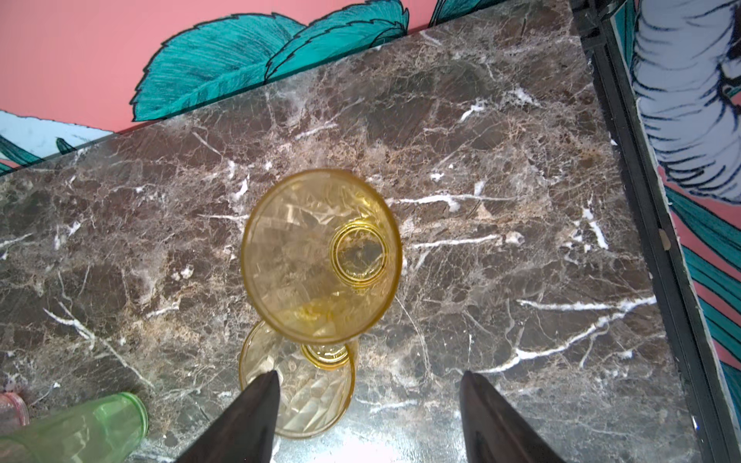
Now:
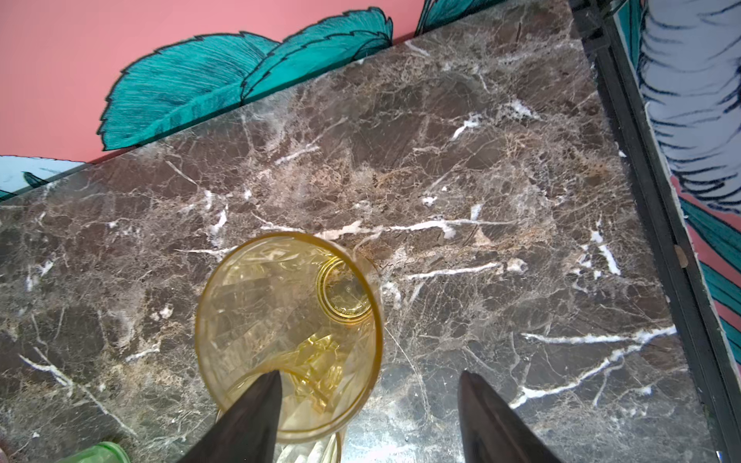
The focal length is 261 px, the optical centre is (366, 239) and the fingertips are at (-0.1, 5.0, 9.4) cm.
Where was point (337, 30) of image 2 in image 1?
[358, 17]
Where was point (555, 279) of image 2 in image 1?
[549, 252]
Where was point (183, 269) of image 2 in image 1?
[204, 233]
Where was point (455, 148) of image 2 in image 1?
[462, 129]
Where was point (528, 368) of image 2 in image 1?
[521, 332]
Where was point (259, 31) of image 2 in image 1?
[289, 14]
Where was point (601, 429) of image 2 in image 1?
[586, 389]
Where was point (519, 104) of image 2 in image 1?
[521, 92]
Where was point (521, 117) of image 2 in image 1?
[523, 103]
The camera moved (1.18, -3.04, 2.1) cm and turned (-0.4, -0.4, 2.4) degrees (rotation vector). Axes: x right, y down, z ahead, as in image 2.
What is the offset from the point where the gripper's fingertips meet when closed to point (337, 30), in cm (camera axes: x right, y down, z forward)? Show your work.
In image 1: (358, 17)
Lens distortion: small, but non-square pixels can throw off triangulation
Estimated depth: about 23.5 cm
Right of the camera: about -2.7 cm
Down from the camera: about -17.7 cm
From the fingertips = (right, down, depth) - fingertips = (-2.7, -17.7, 23.5) - (-0.1, 5.0, 9.4) = (-2.6, -22.7, 14.1) cm
Between the fingers? no
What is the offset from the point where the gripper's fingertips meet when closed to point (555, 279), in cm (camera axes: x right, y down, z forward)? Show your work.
In image 1: (549, 252)
Lens distortion: small
Without the rotation = (549, 252) rotated by (0.4, 0.4, -2.4) degrees = (552, 242)
Disparity in y = 242 - 279 = -37 px
Pixels from centre = 242 - 239 = 3 px
Depth = (focal length * move down - pixels from centre * move ahead) / disparity = (261 * (-3.04) - 3 * 2.1) / (-37) = (-793.44 - 6.3) / (-37) = -799.74 / (-37) = 21.6 cm
Right of the camera: about 15.6 cm
Down from the camera: about 3.1 cm
From the fingertips = (right, down, depth) - fingertips = (15.6, 3.1, 21.6) - (-0.1, 5.0, 9.4) = (15.7, -1.9, 12.2) cm
Between the fingers? no
